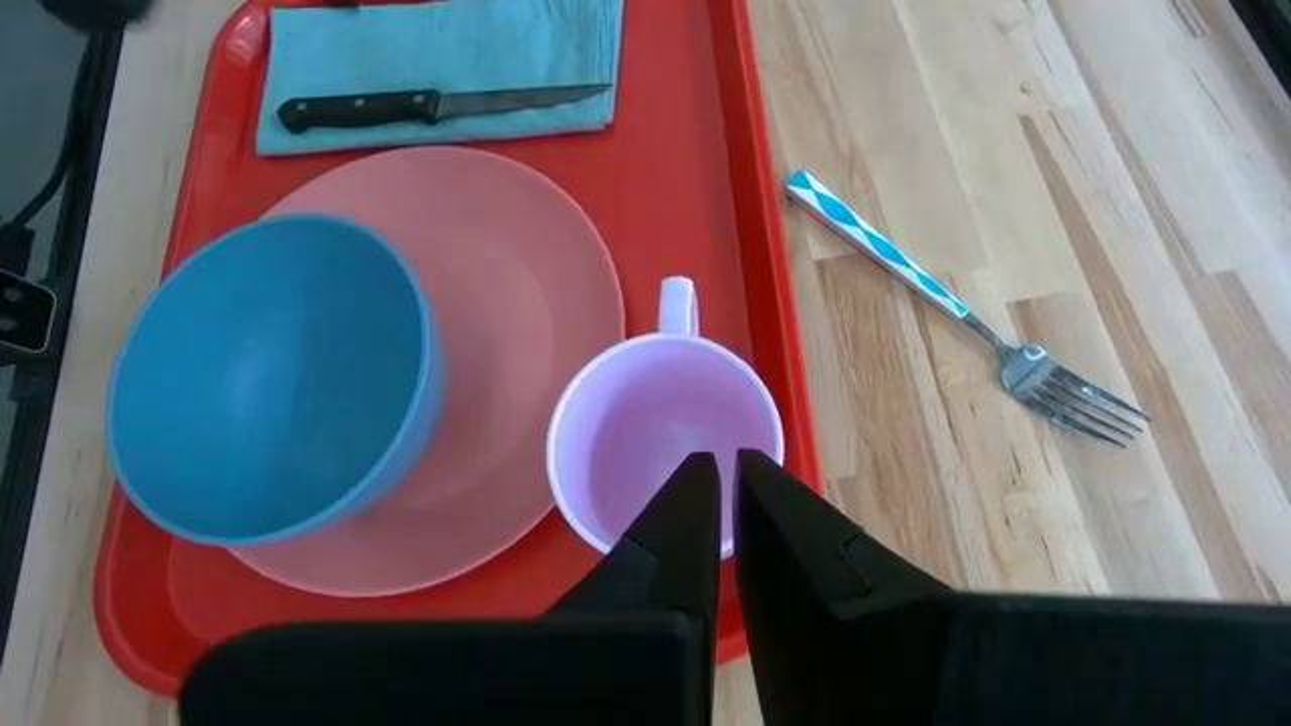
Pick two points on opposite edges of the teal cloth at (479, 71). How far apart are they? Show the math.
Physical size ~ 23.7 cm
Edge pixels: (266, 82), (618, 65)
Size in pixels = sqrt((618 - 266)**2 + (82 - 65)**2) = 352 px
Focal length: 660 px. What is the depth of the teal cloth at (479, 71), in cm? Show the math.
Distance = focal length * physical size / size in pixels = 660 * 23.7 / 352 = 44.4 cm
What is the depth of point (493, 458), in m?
0.332
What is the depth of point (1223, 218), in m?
0.340
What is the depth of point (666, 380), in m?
0.276
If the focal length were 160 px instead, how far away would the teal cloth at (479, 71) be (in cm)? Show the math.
Distance = focal length * physical size / size in pixels = 160 * 23.7 / 352 = 10.8 cm
